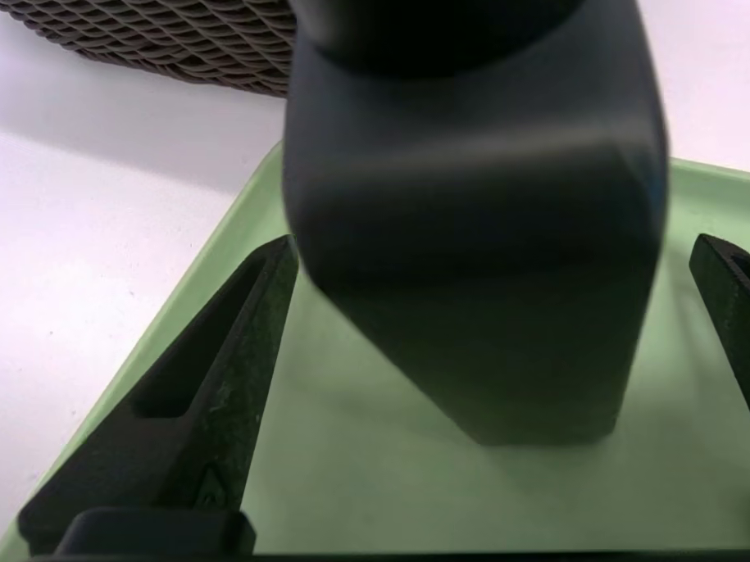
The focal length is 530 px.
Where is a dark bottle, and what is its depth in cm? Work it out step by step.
Location: (475, 242)
Edges: (285, 208), (666, 208)
Apparent span = 666 - 285 = 381 px
True span ≈ 3.4 cm
Depth = focal length × true span / apparent span = 530 × 3.4 / 381 = 4.7 cm
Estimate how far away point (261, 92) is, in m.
0.216
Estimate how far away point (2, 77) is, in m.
0.269
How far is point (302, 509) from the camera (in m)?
0.135
